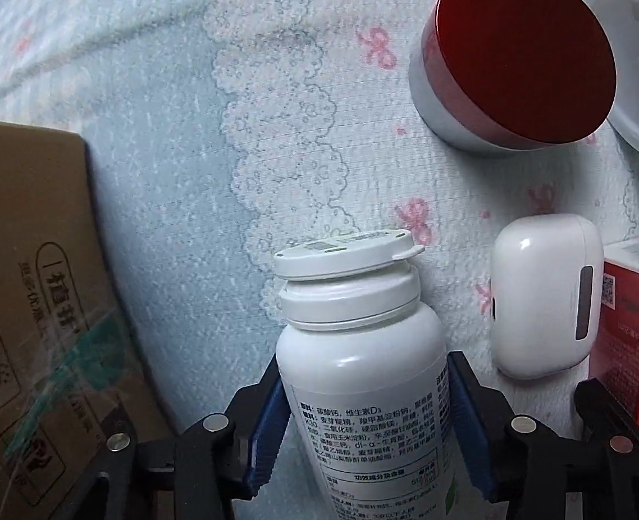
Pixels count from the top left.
Input: Compared to the half-lifted flip cap @ column 348, row 256, how much farther from the lens is the surface at column 146, row 348 (centimetres)?
Output: 4.7 cm
Input: What is the depth separation between the surface at column 400, row 413 and the surface at column 103, row 127, the farther of the two (centimetres)?
Output: 3.2 cm
Input: Give me the range from the camera to the surface at column 322, row 392. Give it in centimetres.
Output: 7.8 cm
Input: distance from the half-lifted flip cap @ column 348, row 256 to the surface at column 146, row 348 (centimetres)?
Output: 9.7 cm
Input: Which one is closer to the lens, the surface at column 175, row 351 or the surface at column 271, row 396, in this image?
Output: the surface at column 271, row 396
Input: The surface at column 327, row 387 — depth (centimetres)?
Output: 7.7 cm
Input: How far does the surface at column 103, row 127 sit from the surface at column 400, row 413 (centimetres)?
Output: 14.0 cm
